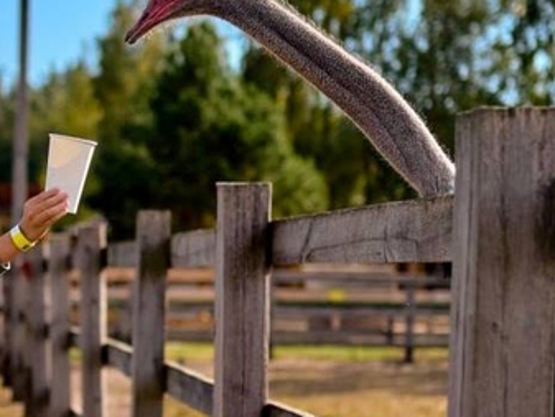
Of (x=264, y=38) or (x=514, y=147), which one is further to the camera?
(x=264, y=38)

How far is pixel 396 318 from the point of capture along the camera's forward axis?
21.6m

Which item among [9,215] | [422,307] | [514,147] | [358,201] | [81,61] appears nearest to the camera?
[514,147]

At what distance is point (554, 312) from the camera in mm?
2277

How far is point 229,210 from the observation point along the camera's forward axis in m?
3.96

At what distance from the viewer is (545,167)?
224cm

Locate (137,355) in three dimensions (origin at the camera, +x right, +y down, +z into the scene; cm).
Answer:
(-54, 57, 570)

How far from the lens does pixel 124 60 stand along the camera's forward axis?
4314 cm

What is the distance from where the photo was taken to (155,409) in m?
5.57

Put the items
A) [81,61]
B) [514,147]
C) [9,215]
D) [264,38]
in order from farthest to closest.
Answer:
1. [81,61]
2. [9,215]
3. [264,38]
4. [514,147]

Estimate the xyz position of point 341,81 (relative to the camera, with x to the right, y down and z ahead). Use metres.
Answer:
(0.18, -0.36, 4.23)

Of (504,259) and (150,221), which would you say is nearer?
(504,259)

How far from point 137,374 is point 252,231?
6.10ft

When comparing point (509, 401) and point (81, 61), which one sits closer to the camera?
point (509, 401)

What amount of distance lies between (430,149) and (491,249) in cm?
170

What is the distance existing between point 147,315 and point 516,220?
3557 mm

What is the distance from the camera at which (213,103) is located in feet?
99.0

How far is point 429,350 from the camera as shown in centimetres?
2185

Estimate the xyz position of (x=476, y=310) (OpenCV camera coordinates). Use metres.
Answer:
(0.30, 0.16, 2.29)

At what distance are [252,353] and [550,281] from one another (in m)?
1.77

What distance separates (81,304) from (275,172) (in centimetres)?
2187

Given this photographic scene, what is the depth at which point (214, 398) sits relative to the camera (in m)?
4.10

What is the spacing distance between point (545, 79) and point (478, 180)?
21700 millimetres
